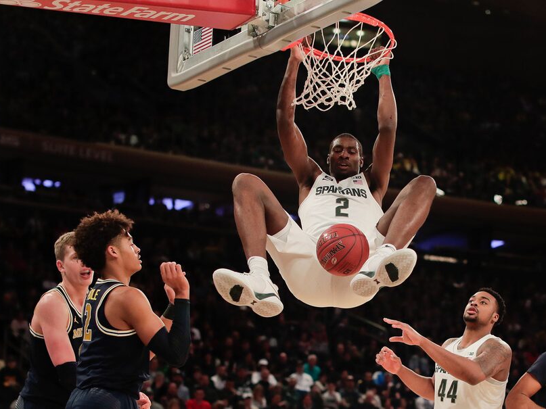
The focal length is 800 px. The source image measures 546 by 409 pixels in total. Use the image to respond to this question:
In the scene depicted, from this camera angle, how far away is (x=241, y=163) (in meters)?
18.7

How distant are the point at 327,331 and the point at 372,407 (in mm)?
3333

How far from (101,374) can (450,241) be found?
65.4 feet

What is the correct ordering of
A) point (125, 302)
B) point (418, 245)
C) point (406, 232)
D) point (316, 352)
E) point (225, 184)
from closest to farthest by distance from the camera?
point (125, 302)
point (406, 232)
point (316, 352)
point (225, 184)
point (418, 245)

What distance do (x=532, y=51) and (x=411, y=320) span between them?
9244 millimetres

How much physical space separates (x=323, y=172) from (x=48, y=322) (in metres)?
2.41

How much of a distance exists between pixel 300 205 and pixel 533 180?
1732 cm

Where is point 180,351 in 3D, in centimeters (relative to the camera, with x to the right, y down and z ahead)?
(-45, 71, 391)

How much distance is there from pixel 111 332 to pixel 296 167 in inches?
93.9

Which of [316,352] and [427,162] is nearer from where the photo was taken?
[316,352]

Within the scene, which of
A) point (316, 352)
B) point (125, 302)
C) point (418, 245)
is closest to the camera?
point (125, 302)

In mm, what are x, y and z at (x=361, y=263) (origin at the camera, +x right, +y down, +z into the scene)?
(570, 383, 5173)

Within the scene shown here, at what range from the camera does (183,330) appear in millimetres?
3966

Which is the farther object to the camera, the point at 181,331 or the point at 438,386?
the point at 438,386

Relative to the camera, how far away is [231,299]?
4839 millimetres

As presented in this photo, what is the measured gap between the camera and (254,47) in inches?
185

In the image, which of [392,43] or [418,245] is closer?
[392,43]

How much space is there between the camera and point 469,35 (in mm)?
21871

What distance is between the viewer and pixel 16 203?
17.1 m

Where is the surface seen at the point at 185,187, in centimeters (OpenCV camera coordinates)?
(-226, -43, 2065)

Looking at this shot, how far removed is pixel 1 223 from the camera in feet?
52.5

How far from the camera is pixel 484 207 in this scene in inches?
809

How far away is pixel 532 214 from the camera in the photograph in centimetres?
2072
